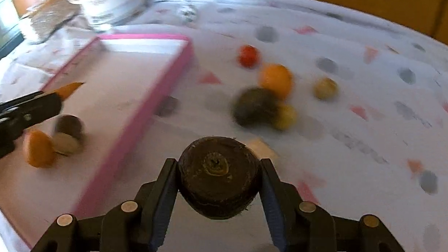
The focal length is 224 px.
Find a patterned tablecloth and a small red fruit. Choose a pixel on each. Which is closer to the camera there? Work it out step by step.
Patterned tablecloth: at (386, 112), depth ≈ 21.4 cm
Small red fruit: at (248, 56), depth ≈ 27.2 cm
Depths: 21.4 < 27.2
Answer: patterned tablecloth
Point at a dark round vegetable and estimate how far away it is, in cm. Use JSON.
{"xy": [219, 176], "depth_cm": 9.9}
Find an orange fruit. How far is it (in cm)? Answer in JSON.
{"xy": [277, 77], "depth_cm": 22.4}
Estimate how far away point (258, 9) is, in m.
0.40
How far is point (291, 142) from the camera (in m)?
0.20
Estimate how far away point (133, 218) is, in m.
0.07
